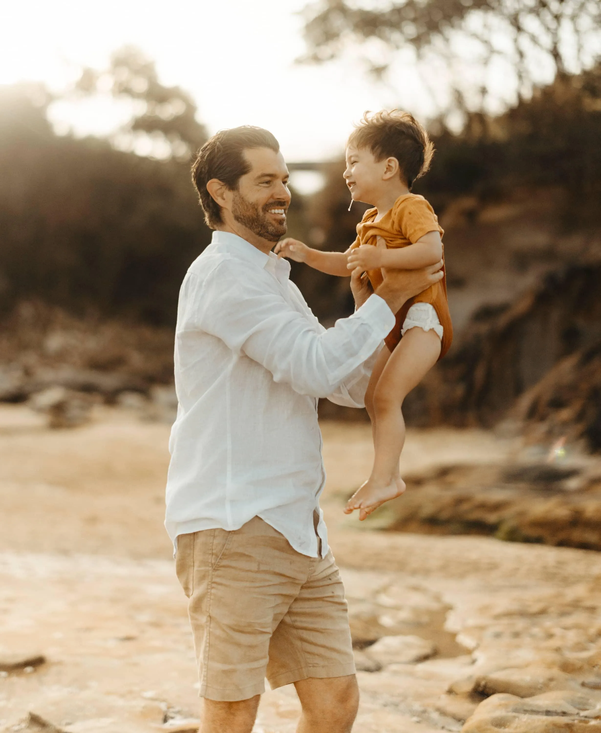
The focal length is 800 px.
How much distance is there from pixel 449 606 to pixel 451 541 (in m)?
1.59

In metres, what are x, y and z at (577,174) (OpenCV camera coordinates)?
(4.41, -3.06, 12.77)

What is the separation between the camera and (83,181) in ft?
75.5

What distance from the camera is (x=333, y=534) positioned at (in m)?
6.64

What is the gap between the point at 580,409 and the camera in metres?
10.3

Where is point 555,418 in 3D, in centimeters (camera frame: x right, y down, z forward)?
(340, 69, 1067)

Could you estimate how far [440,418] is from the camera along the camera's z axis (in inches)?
530

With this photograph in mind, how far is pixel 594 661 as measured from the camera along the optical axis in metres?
3.54

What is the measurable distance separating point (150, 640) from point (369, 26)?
43.9 feet

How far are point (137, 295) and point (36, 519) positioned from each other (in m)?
16.1

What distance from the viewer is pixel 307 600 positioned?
2119mm

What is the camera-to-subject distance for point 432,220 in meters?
2.24

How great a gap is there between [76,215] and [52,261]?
145 centimetres

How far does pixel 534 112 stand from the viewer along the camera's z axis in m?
13.6

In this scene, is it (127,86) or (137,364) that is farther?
(127,86)

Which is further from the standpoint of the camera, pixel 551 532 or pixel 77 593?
pixel 551 532

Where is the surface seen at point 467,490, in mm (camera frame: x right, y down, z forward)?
(1449, 1080, 6953)

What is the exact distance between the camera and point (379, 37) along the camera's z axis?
49.5 ft

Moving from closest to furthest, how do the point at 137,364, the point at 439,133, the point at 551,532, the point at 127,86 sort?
the point at 551,532, the point at 439,133, the point at 137,364, the point at 127,86

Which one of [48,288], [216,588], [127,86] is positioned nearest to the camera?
[216,588]

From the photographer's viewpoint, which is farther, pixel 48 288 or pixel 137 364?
pixel 48 288

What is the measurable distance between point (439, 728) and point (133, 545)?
3.88 metres

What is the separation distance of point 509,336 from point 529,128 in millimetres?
3605
